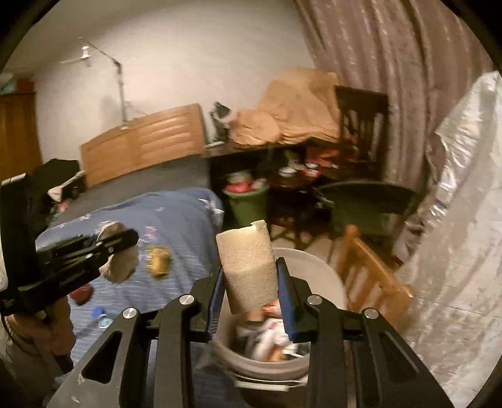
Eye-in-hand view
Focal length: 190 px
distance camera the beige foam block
11.3 cm.
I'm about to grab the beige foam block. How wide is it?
3.1 cm.
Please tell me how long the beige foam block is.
5.0 cm.
